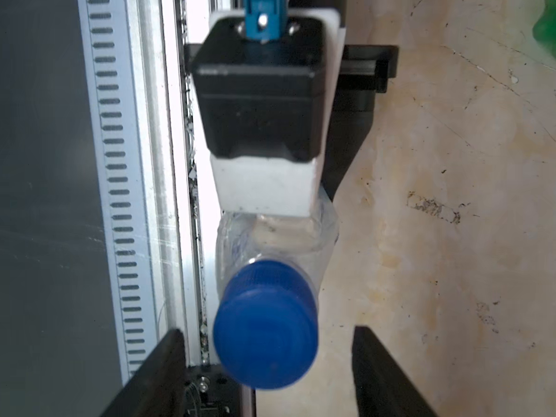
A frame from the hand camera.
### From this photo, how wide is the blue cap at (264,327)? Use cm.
3.1 cm

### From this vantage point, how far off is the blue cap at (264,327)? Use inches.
3.6 in

